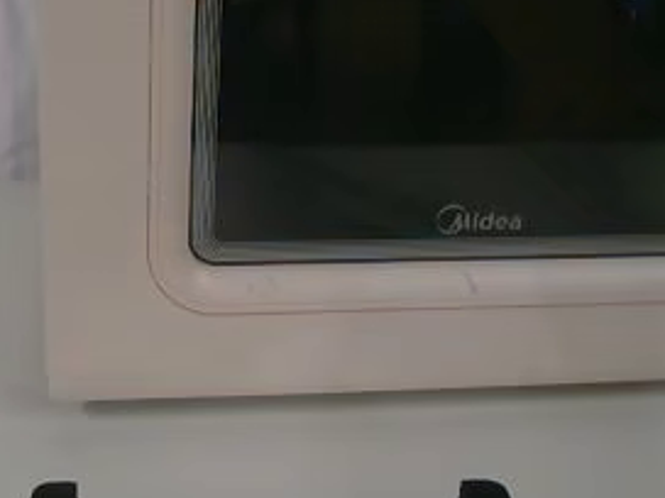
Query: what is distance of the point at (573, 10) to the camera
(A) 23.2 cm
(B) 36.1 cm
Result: B
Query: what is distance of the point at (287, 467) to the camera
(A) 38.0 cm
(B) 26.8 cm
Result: A
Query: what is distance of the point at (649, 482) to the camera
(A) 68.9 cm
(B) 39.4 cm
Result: B
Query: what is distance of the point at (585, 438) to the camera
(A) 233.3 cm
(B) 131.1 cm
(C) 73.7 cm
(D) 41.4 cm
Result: D
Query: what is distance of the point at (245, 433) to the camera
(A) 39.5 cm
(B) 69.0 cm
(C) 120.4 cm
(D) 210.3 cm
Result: A
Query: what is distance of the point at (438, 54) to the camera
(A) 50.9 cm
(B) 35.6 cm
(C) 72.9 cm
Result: B
